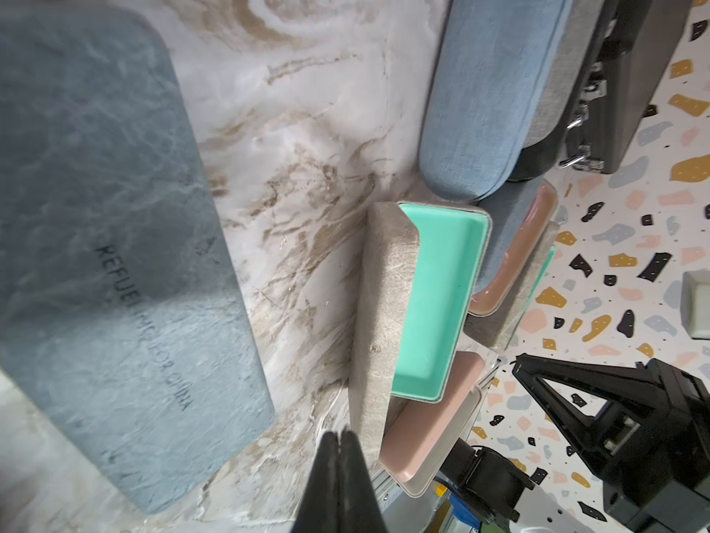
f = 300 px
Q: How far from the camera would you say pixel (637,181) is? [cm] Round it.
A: Somewhere near 58 cm.
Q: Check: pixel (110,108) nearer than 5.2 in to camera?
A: Yep.
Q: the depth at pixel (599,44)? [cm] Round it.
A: It's about 23 cm away.
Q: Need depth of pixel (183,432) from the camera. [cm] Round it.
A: 11 cm from the camera.
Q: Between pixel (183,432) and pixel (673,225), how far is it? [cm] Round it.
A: approx 78 cm
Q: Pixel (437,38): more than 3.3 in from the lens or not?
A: Yep.
